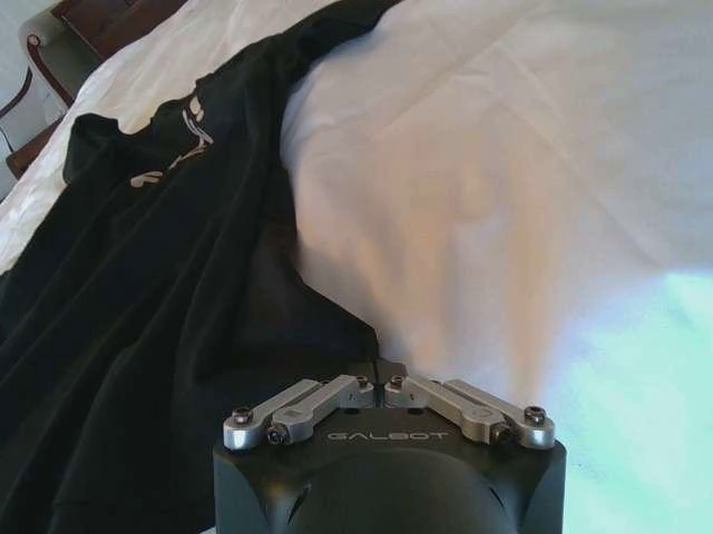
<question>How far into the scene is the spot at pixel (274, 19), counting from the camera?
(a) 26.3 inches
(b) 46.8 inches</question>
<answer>(a) 26.3 inches</answer>
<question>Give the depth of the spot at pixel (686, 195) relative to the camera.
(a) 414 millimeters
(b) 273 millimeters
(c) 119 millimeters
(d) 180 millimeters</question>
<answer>(d) 180 millimeters</answer>
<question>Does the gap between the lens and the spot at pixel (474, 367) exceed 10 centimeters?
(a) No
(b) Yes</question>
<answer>(b) Yes</answer>
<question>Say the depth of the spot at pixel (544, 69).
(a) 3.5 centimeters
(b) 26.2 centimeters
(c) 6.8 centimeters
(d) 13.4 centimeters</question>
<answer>(b) 26.2 centimeters</answer>
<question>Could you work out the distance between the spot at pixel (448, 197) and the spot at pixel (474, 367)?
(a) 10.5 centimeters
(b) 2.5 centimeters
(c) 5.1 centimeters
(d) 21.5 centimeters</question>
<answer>(a) 10.5 centimeters</answer>
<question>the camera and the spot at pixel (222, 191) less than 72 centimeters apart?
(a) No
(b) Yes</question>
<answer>(b) Yes</answer>
